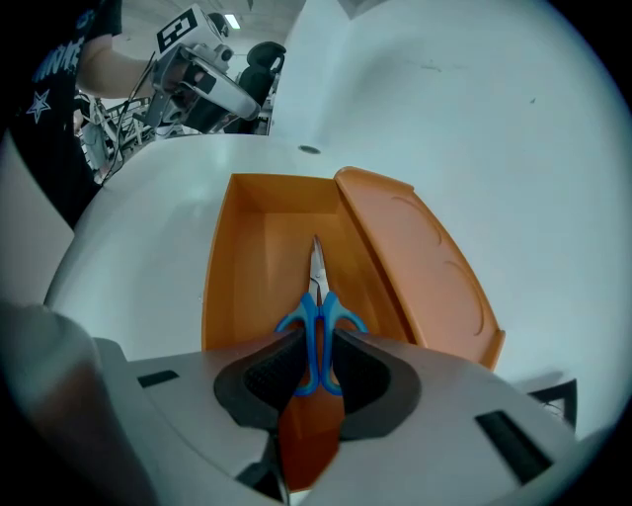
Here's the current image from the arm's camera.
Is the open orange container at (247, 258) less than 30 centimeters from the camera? Yes
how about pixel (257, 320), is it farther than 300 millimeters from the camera No
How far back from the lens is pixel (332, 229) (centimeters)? 20.2
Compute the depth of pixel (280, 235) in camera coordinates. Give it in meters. 0.178
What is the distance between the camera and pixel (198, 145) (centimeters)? 30.2
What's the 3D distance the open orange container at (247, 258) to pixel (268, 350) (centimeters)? 10.6
